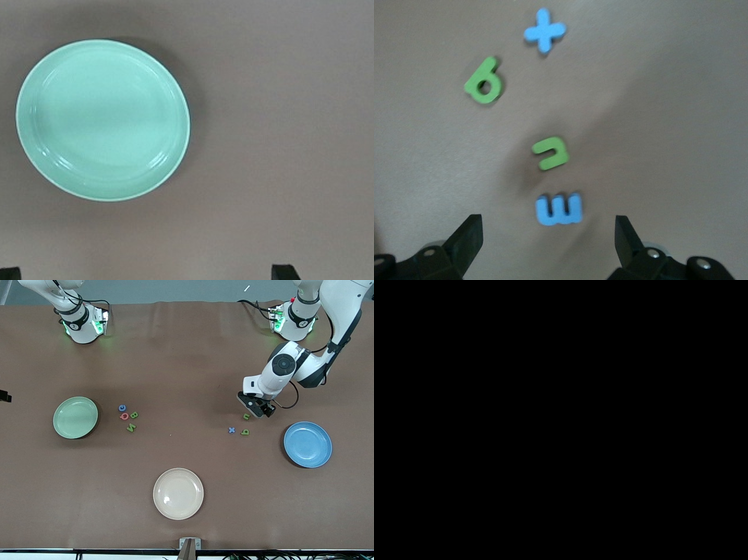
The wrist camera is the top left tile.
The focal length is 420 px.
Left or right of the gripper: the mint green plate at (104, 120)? left
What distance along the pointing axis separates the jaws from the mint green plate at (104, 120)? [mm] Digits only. 344
